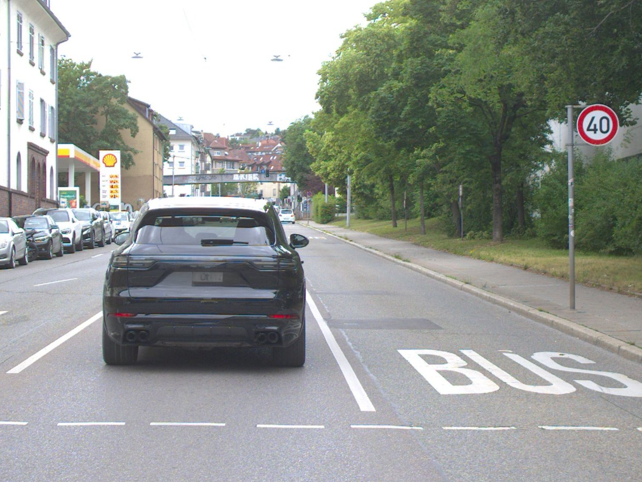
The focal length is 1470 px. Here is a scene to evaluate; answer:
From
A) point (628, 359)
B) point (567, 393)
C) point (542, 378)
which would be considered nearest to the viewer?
point (567, 393)

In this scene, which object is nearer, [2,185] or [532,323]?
[532,323]

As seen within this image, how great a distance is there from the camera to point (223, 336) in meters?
13.2

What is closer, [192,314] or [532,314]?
[192,314]

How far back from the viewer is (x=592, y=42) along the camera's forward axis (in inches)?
976

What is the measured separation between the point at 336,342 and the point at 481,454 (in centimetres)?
809

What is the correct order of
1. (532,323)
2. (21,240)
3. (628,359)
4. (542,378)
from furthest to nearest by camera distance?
1. (21,240)
2. (532,323)
3. (628,359)
4. (542,378)

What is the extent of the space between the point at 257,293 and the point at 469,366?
9.56ft

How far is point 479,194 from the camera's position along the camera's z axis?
57.1 meters

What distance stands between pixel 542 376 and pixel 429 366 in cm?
134

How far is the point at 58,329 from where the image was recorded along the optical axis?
19.1 m

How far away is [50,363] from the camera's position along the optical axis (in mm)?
14747

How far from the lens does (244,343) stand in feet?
43.7

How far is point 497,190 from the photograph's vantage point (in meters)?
56.2

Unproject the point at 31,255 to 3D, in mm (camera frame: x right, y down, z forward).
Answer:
(-7934, 391, 40093)

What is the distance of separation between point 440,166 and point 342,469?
48.9 meters

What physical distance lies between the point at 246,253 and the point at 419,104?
34.6 meters

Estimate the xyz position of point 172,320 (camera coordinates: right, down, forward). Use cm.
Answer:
(-134, 71, 1326)

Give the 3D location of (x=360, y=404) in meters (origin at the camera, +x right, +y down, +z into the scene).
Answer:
(0.32, 1.33, 12.04)

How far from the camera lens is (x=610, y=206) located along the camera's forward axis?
1474 inches

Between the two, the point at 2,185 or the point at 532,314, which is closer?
the point at 532,314

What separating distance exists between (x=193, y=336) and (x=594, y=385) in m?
3.80

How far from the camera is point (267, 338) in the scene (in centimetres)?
1339
